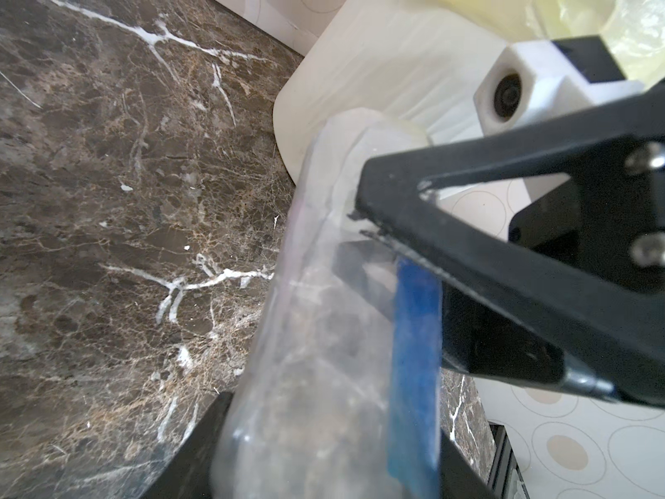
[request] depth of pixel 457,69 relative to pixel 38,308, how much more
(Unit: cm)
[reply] Estimated 7.1 centimeters.
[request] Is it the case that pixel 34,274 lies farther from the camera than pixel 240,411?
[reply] Yep.
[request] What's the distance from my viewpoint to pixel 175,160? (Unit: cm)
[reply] It's roughly 22.9 centimeters from the lens.
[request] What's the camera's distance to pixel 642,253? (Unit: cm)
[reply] Roughly 6.7 centimeters from the viewpoint.
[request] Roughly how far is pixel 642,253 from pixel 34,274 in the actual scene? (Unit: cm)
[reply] About 24.8 centimeters.
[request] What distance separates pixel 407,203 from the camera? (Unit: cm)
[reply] Around 7.3 centimeters.
